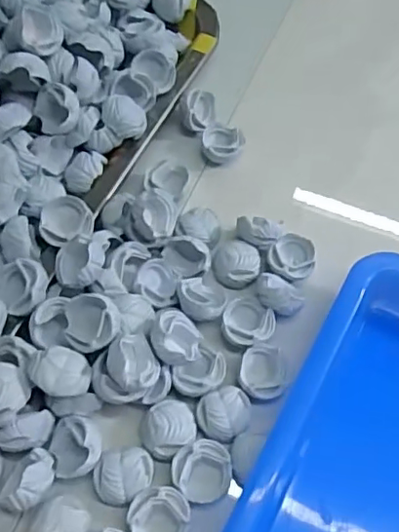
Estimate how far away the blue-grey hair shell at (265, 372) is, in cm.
25.5
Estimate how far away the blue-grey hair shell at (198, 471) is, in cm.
23.4
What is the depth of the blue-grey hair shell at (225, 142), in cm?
32.1
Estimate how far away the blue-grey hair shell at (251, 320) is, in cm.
26.7
